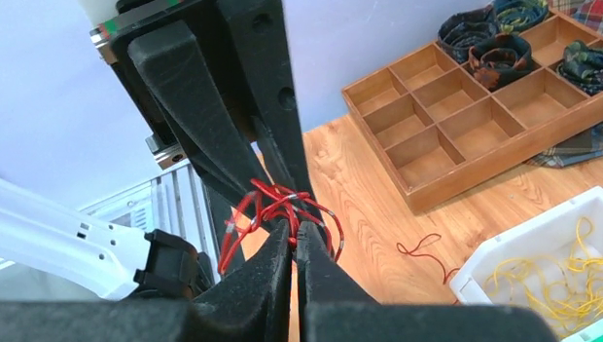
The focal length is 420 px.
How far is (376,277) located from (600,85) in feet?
1.211

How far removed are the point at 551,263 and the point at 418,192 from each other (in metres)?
0.167

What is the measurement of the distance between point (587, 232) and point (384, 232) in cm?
23.1

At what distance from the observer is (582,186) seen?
0.513 metres

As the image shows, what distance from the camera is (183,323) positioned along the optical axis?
3.4 cm

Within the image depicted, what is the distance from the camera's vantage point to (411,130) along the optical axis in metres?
0.648

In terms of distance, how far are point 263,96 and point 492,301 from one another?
39.8 cm

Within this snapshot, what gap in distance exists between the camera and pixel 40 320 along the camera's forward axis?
0.109 feet

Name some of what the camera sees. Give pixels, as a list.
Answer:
- wooden divided tray (433, 174)

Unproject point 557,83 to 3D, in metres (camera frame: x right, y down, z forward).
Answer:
(0.345, -0.118, 0.550)

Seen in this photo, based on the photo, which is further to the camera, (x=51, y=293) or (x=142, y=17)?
(x=51, y=293)

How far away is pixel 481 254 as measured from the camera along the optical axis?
41.7 cm

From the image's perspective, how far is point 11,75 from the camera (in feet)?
1.913

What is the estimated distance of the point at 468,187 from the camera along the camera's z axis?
0.546 metres

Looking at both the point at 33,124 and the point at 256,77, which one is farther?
the point at 33,124

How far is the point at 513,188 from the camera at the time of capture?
1.773ft

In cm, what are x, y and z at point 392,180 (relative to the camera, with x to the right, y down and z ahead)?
(13.1, 1.4, 59.6)

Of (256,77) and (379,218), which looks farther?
(379,218)
